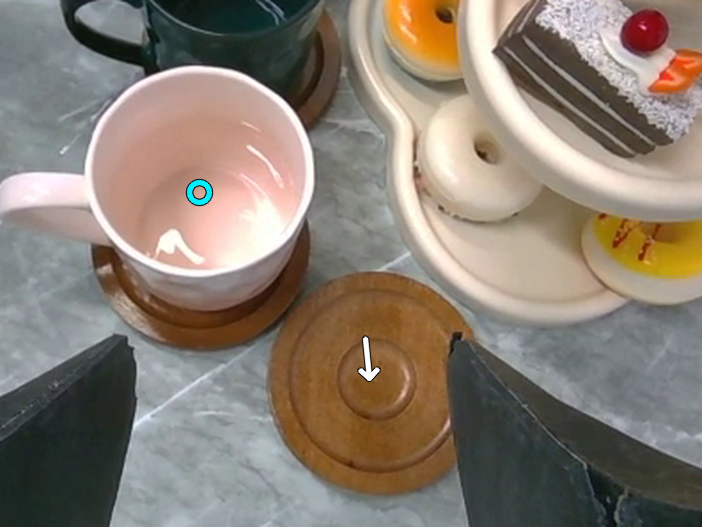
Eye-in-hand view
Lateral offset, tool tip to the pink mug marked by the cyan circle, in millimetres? Lining my fingers up with the pink mug marked by the cyan circle takes a sideways move of 55 mm left.
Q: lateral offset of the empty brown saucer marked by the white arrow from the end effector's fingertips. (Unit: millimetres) The side-to-side move that centers the gripper on the empty brown saucer marked by the white arrow is 32 mm right.
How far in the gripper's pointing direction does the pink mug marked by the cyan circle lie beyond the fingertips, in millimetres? The forward offset of the pink mug marked by the cyan circle from the gripper's fingertips along the tool axis is 175 mm.
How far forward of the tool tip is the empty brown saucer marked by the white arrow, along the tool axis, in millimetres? The forward distance from the fingertips along the gripper's pointing direction to the empty brown saucer marked by the white arrow is 101 mm.
